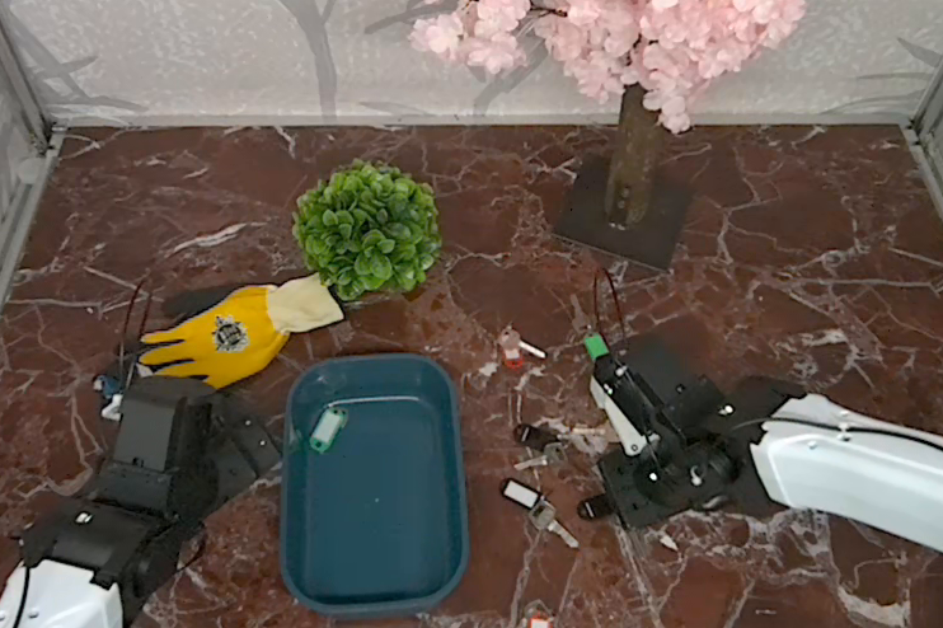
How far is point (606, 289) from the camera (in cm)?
107.0
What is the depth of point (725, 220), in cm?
113.2
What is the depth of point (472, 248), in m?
1.112
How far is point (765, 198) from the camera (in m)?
1.152
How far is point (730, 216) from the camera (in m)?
1.142
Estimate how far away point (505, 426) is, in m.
0.958
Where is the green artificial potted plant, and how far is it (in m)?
(369, 228), 0.953 m
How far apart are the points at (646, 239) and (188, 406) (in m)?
0.629
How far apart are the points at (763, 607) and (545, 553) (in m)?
0.199
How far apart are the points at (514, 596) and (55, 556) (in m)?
0.434
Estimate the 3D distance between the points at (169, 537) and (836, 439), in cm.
43.2
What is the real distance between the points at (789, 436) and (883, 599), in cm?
37.2
